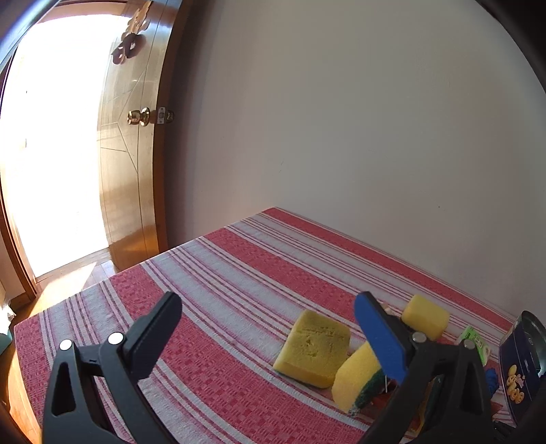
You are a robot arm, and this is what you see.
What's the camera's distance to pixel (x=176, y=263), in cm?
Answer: About 26.7 cm from the camera.
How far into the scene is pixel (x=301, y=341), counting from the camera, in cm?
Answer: Looks like 16.0 cm.
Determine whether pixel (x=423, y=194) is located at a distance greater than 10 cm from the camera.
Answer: yes
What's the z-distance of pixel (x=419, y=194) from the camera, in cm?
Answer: Around 33.1 cm.
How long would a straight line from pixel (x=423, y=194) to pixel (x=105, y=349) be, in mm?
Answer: 474 mm or so.
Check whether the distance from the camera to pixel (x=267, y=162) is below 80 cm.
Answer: yes
